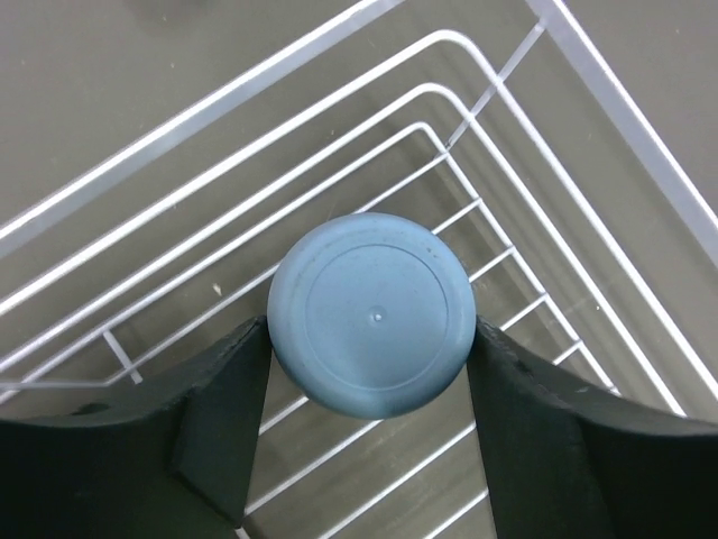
Query: Depth of the surface at <137, 298> from the viewer (cm)? Use a full sentence.
Result: Seen from the camera, the surface at <137, 298> lies at a depth of 23.1 cm.
Query: Which is closer to the camera if you compare the surface at <554, 391> and the surface at <573, 53>? Use a full sentence.
Result: In the depth comparison of the surface at <554, 391> and the surface at <573, 53>, the closer one is the surface at <554, 391>.
Query: Are the camera and the surface at <473, 501> less than 40 cm apart?
Result: Yes.
